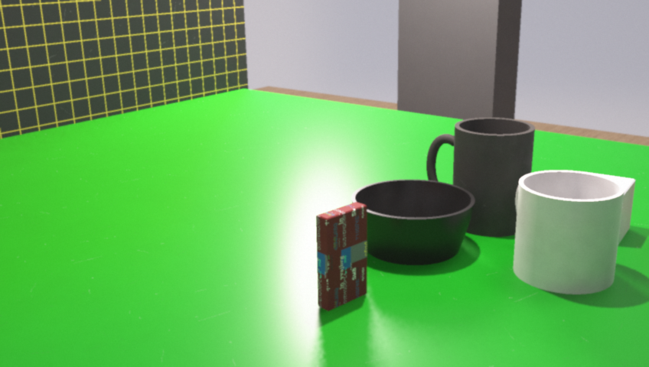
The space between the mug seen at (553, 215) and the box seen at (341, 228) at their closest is 0.132 m.
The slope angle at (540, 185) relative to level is 90 deg.
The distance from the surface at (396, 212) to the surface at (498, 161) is 0.112 m.
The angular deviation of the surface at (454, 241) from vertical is 16 deg.
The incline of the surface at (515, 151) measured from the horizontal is 90 deg.
